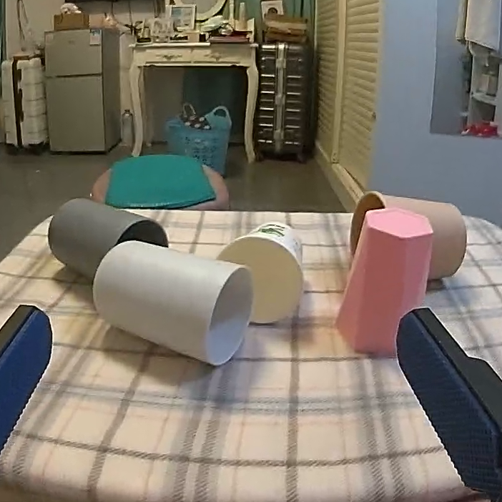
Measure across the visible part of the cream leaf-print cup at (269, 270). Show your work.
Real span ~ 7.3 cm
Edges: (249, 232), (294, 314)
Span in the image = sqrt((294 - 249)**2 + (314 - 232)**2) = 94 px
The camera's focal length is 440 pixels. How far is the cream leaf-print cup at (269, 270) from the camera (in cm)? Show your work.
Distance from the camera = focal length * real span / span in the image = 440 * 7.3 / 94 = 34.2 cm
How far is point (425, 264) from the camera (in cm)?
27.8
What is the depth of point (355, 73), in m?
1.807
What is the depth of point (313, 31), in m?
2.691
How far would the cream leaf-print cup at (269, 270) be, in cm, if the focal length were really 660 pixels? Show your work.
Distance from the camera = focal length * real span / span in the image = 660 * 7.3 / 94 = 51.3 cm
